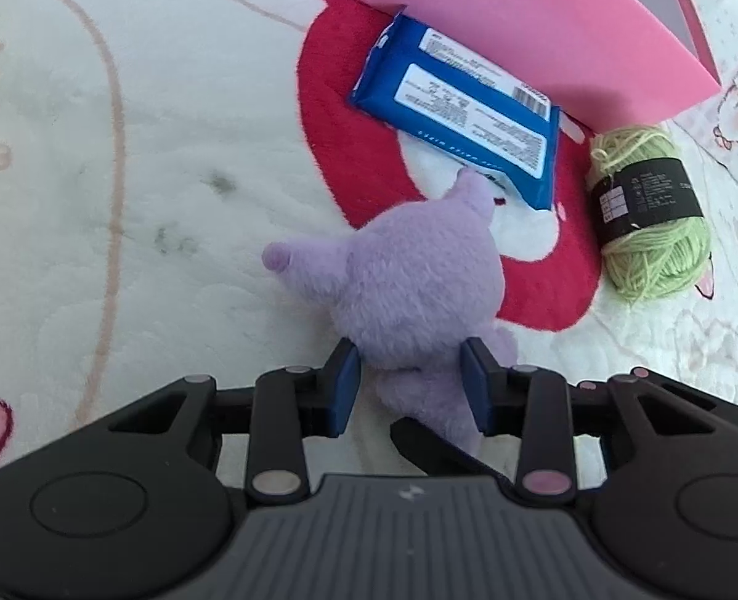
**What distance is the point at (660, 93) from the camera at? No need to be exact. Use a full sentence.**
From the viewpoint of this photo, the point at (660, 93) is 10 inches away.

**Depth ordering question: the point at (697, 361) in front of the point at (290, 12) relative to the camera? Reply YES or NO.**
NO.

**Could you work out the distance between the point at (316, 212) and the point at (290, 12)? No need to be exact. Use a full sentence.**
From the point at (316, 212) to the point at (290, 12) it is 4 inches.

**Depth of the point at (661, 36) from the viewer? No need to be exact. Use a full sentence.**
The z-distance from the camera to the point at (661, 36) is 8 inches.

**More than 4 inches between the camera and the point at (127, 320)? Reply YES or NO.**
YES.

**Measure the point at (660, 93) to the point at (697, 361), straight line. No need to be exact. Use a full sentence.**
In the real scene, the point at (660, 93) and the point at (697, 361) are separated by 8 inches, point to point.

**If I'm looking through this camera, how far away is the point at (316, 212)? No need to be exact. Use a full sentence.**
The range from the camera to the point at (316, 212) is 7 inches.

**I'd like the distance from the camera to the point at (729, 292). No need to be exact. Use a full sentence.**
The camera is separated from the point at (729, 292) by 14 inches.

